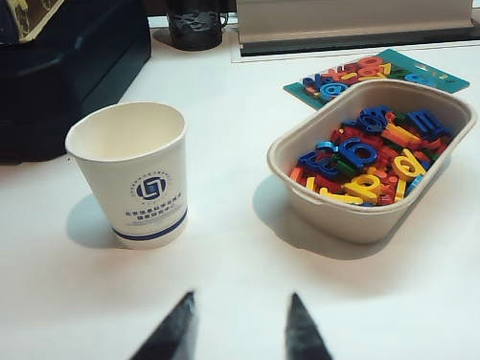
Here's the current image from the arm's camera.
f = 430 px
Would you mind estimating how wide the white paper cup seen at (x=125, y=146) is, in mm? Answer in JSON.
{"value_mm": 62}

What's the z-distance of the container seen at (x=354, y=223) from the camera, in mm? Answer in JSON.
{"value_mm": 284}

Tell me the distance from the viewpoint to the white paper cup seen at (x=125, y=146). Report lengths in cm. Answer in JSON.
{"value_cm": 31.8}

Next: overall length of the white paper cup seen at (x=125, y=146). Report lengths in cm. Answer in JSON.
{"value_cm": 10.1}

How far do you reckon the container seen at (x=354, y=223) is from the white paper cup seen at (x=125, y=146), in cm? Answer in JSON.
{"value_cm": 17.2}

